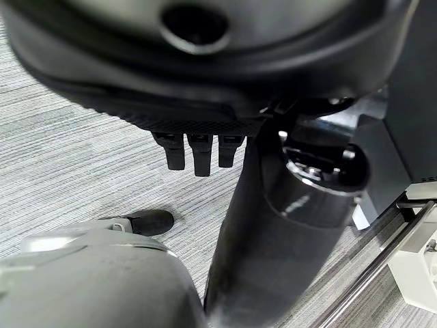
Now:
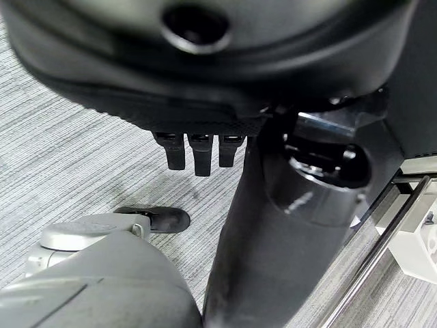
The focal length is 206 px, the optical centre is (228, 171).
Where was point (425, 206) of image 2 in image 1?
[429, 230]
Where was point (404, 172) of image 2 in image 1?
[409, 198]
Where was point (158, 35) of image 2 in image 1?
on the gripper
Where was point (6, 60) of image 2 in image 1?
hidden
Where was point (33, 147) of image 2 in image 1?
hidden
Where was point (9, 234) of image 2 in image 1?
[55, 174]
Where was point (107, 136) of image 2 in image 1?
hidden
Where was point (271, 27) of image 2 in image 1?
on the gripper
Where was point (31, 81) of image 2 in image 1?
hidden
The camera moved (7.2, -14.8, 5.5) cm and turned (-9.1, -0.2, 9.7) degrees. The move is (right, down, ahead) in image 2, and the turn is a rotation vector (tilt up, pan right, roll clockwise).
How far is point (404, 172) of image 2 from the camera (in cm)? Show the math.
Match in image 1: (409, 198)
Lens distortion: small
Without the rotation = (409, 198) rotated by (9.1, 0.2, -9.7) degrees = (410, 134)
Shift in y = 134 - 172 = -38 px
Pixels from centre = 134 - 171 = -37 px
Depth = (focal length * move down - pixels from centre * move ahead) / shift = (206 * (-14.8) - (-37) * 5.5) / (-38) = (-3048.8 - (-203.5)) / (-38) = -2845.3 / (-38) = 74.9 cm
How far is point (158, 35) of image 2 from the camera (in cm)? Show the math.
Match in image 1: it moves with the camera, so can't triangulate
Estimated depth ≈ 4.6 cm
